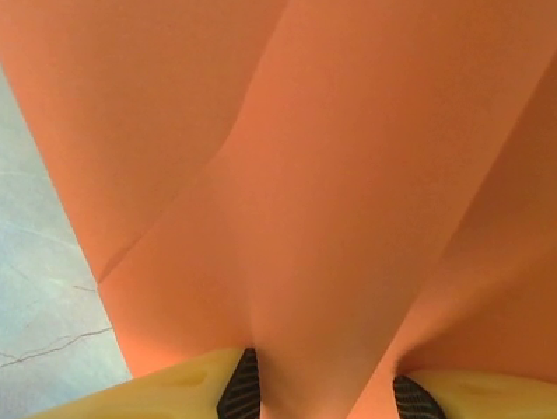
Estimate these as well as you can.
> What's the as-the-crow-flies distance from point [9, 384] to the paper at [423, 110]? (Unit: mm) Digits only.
116
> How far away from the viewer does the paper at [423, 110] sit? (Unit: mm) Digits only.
58
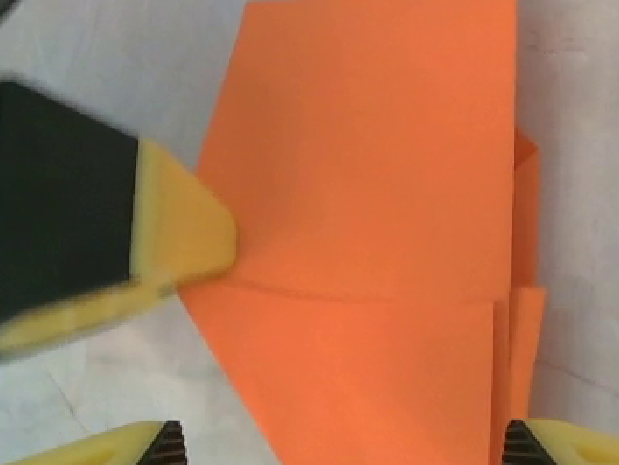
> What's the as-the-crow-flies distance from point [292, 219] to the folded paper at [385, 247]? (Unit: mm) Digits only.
30
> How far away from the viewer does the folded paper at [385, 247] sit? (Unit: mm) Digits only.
180
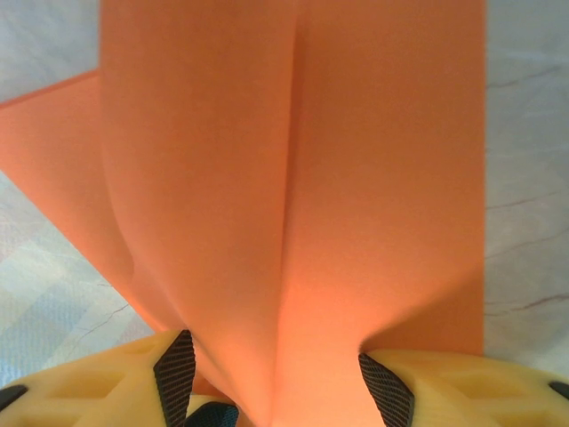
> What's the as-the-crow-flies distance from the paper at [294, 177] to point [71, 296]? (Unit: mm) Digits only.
89
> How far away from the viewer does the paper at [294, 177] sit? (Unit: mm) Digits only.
52
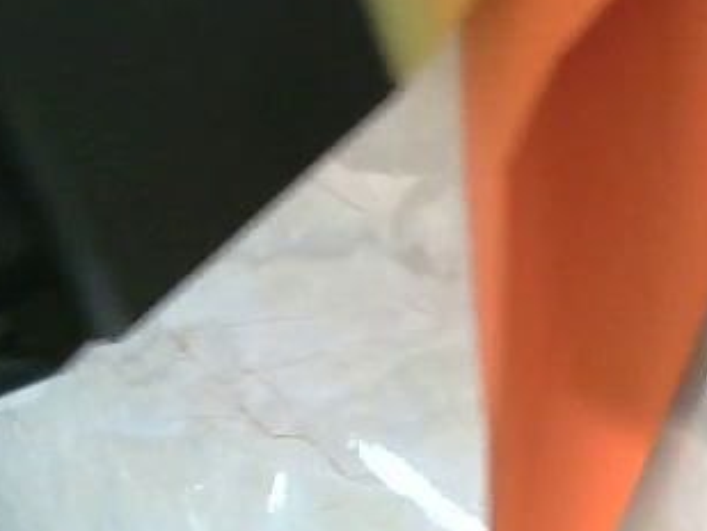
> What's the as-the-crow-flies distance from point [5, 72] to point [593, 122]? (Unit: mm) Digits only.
64
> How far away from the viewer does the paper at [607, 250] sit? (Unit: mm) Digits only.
108
